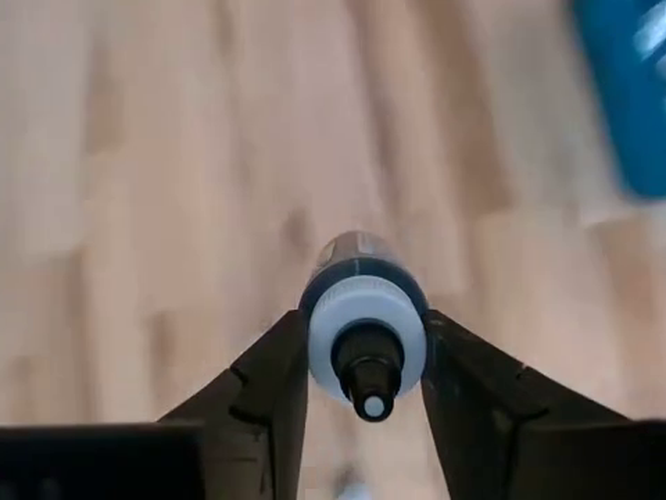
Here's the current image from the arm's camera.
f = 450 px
1. Compare the depth of pixel <369, 32> and pixel <289, 409>. Which is farther?
pixel <369, 32>
2. Compare the depth of pixel <400, 81> and pixel <261, 385>. Which is farther?
pixel <400, 81>
3. What distance separates pixel <224, 235> from pixel <369, 32>? I need it in centimetres.
18.6
4. distance camera pixel <224, 235>
I need it in centimetres.
32.3
